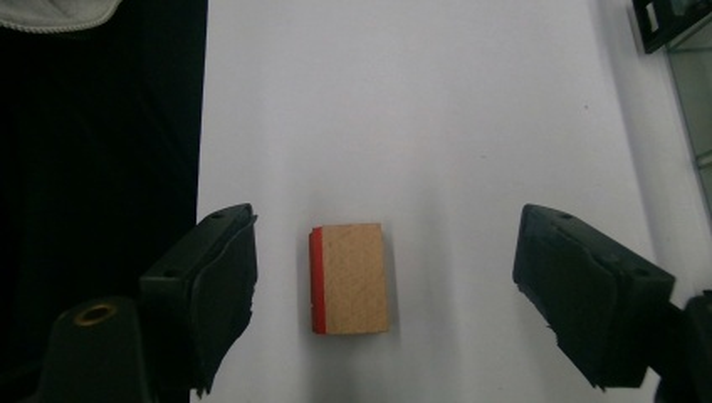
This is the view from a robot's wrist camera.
Estimate depth: the spot at (281, 86). Write numbers in words. -> six inches
Range to the spot at (467, 79)? Write numbers in words. -> six inches
The black latch at (664, 22) and the small tan wooden block at (353, 277): distance? Write numbers in words. -> six inches
In the actual world, the spot at (467, 79) is how far from the spot at (410, 366)? Write numbers in words. -> four inches
How far back from the lens is the spot at (410, 366)? Write numbers in words. -> five inches
From the spot at (281, 86), how far is the spot at (442, 178)? Write numbers in words. -> three inches
Work out how far the spot at (306, 207) is from the spot at (247, 22). Write numbers in words. -> three inches
